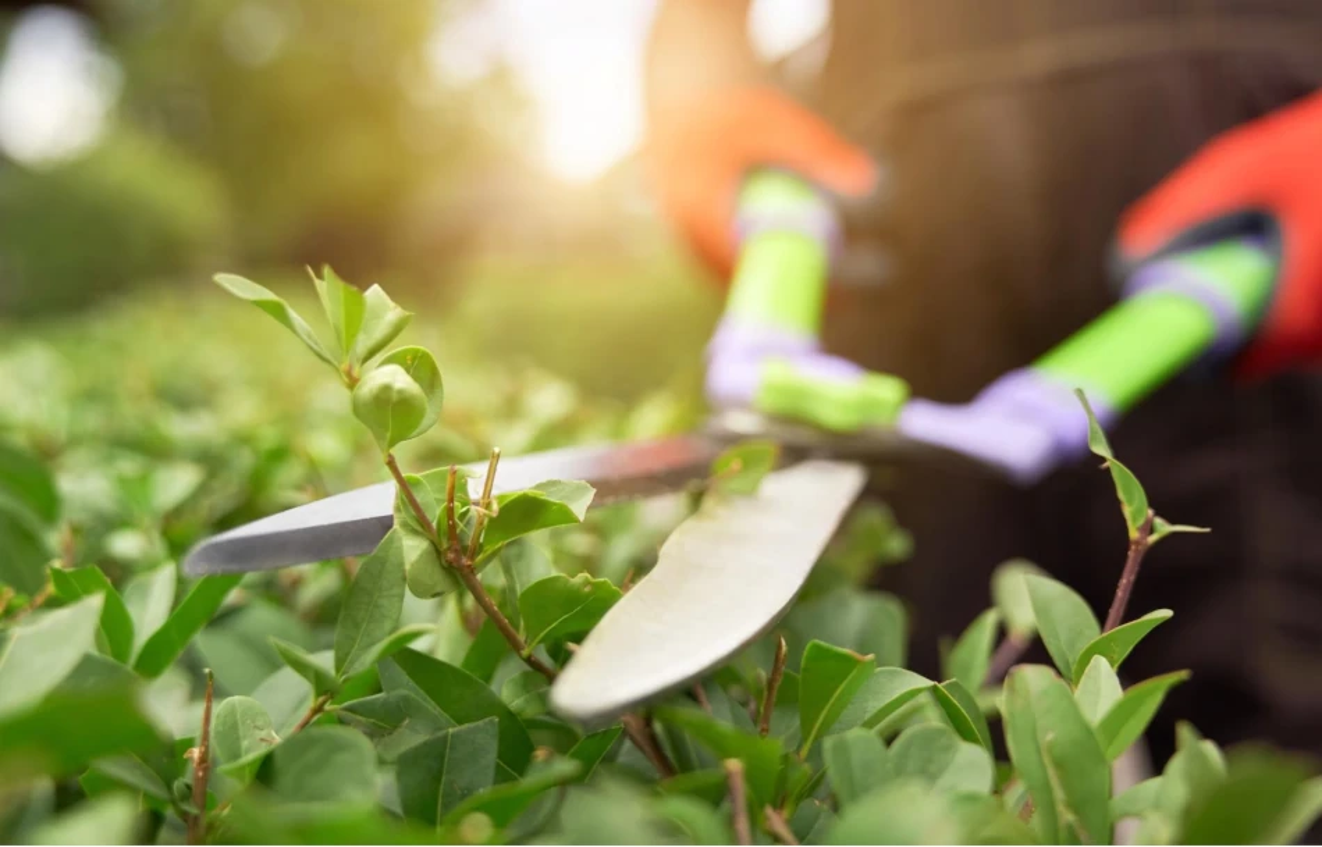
**Question:** Give the range difference of the point at 1058,629 relative to the point at 1029,728. (in cm)
**Answer:** 4.1

**Question:** Give me the depth of the hedge shears at 818,447. (in cm)
**Answer:** 43.9

**Question:** Under 30 centimeters from the camera, the point at 1186,245? Yes or no?
**Answer:** no

**Question:** From where this photo was taken, how far away is the point at 265,651 (cm)?
**Answer:** 30.0

